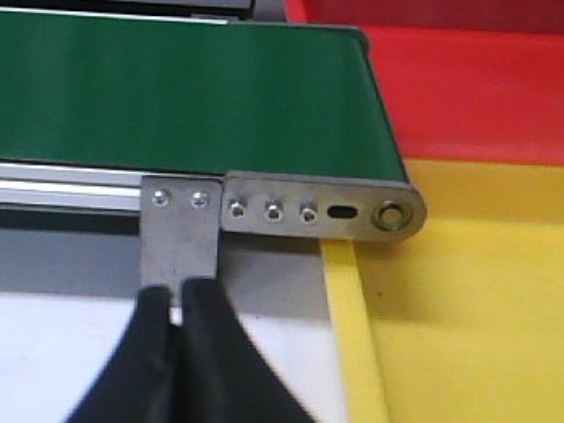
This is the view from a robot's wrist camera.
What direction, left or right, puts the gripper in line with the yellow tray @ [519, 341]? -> I'm going with right.
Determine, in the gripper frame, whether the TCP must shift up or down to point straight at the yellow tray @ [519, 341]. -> The gripper should go down.
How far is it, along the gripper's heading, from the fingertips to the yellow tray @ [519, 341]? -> Estimated 18.8 cm.
